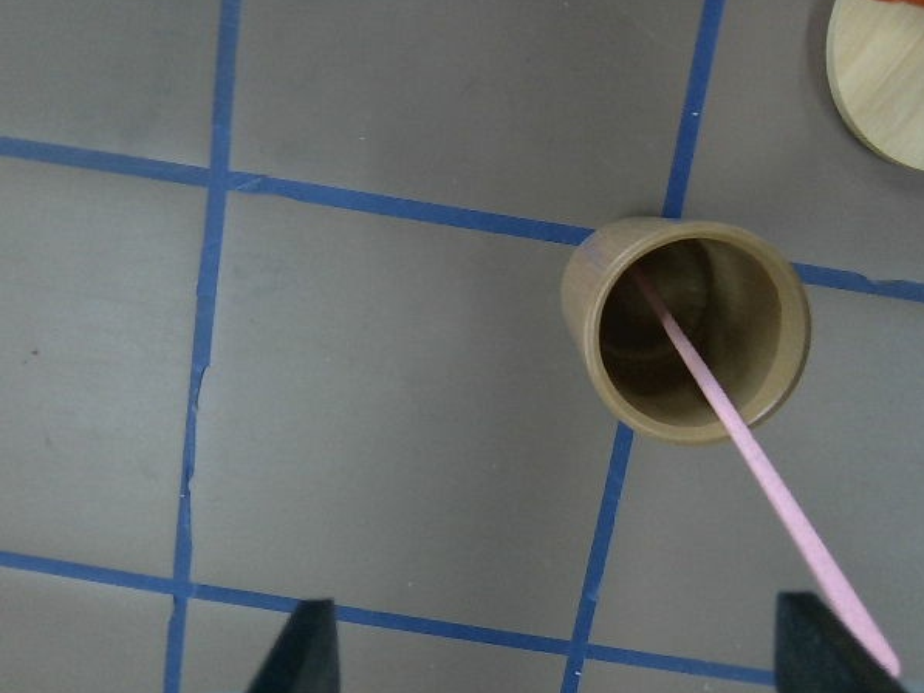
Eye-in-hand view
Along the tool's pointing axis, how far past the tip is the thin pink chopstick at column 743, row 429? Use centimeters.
10.0
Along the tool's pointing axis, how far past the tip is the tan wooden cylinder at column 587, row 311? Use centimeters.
10.9
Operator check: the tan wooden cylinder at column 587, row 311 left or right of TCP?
right
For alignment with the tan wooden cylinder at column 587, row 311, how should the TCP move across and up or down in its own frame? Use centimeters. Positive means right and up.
[2.0, 6.0]
